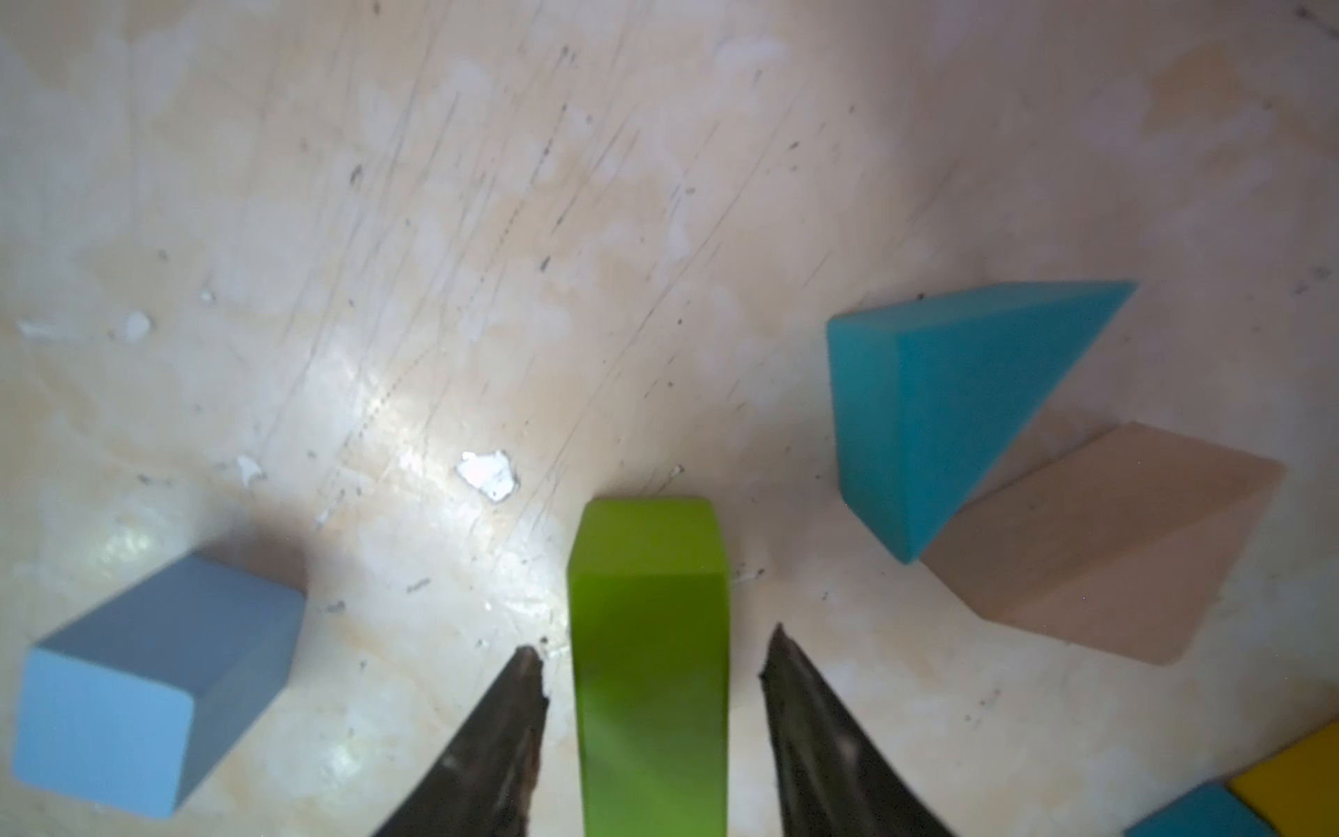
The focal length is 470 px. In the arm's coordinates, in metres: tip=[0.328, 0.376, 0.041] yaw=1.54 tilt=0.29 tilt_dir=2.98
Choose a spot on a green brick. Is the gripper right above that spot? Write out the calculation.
Green brick: pixel (649, 653)
Going straight down, the gripper lands at: (656, 669)
Gap right in the image ≈ -0.001 m
Gap up in the image ≈ 0.008 m
Image right, in the arm's axes = (cos(yaw), sin(yaw)) = (cos(1.54), sin(1.54)) = (0.031, 1.000)
Image up, in the arm's axes = (-sin(yaw), cos(yaw)) = (-1.000, 0.031)
Move = gap right · image right + gap up · image up = -0.001 · (0.031, 1.000) + 0.008 · (-1.000, 0.031) = (-0.008, -0.001) m
Goal = tip + move = (0.328, 0.376) + (-0.008, -0.001) = (0.320, 0.375) m
Length of the move = √((-0.008)² + (-0.001)²) = 0.008 m
Lined up (within 0.02 m)? 0.008 < 0.02, so yes
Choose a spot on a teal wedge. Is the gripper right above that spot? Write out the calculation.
Teal wedge: pixel (933, 405)
Going straight down, the gripper lands at: (656, 669)
Gap right in the image ≈ 0.047 m
Gap up in the image ≈ 0.051 m
Image right, in the arm's axes = (cos(yaw), sin(yaw)) = (cos(1.54), sin(1.54)) = (0.031, 1.000)
Image up, in the arm's axes = (-sin(yaw), cos(yaw)) = (-1.000, 0.031)
Move = gap right · image right + gap up · image up = 0.047 · (0.031, 1.000) + 0.051 · (-1.000, 0.031) = (-0.050, 0.049) m
Goal = tip + move = (0.328, 0.376) + (-0.050, 0.049) = (0.278, 0.425) m
Length of the move = √((-0.050)² + 0.049²) = 0.070 m
Lined up (within 0.02 m)? 0.070 ≥ 0.02, so no
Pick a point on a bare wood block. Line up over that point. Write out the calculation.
Bare wood block: pixel (1107, 551)
Going straight down, the gripper lands at: (656, 669)
Gap right in the image ≈ 0.086 m
Gap up in the image ≈ 0.025 m
Image right, in the arm's axes = (cos(yaw), sin(yaw)) = (cos(1.54), sin(1.54)) = (0.031, 1.000)
Image up, in the arm's axes = (-sin(yaw), cos(yaw)) = (-1.000, 0.031)
Move = gap right · image right + gap up · image up = 0.086 · (0.031, 1.000) + 0.025 · (-1.000, 0.031) = (-0.022, 0.087) m
Goal = tip + move = (0.328, 0.376) + (-0.022, 0.087) = (0.306, 0.463) m
Length of the move = √((-0.022)² + 0.087²) = 0.090 m
Lined up already (within 0.02 m)? 0.090 ≥ 0.02, so no
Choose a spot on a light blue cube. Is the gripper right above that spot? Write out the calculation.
Light blue cube: pixel (136, 689)
Going straight down, the gripper lands at: (656, 669)
Gap right in the image ≈ -0.097 m
Gap up in the image ≈ 0.000 m
Image right, in the arm's axes = (cos(yaw), sin(yaw)) = (cos(1.54), sin(1.54)) = (0.031, 1.000)
Image up, in the arm's axes = (-sin(yaw), cos(yaw)) = (-1.000, 0.031)
Move = gap right · image right + gap up · image up = -0.097 · (0.031, 1.000) + 0.000 · (-1.000, 0.031) = (-0.003, -0.097) m
Goal = tip + move = (0.328, 0.376) + (-0.003, -0.097) = (0.325, 0.279) m
Length of the move = √((-0.003)² + (-0.097)²) = 0.097 m
Lined up (within 0.02 m)? 0.097 ≥ 0.02, so no
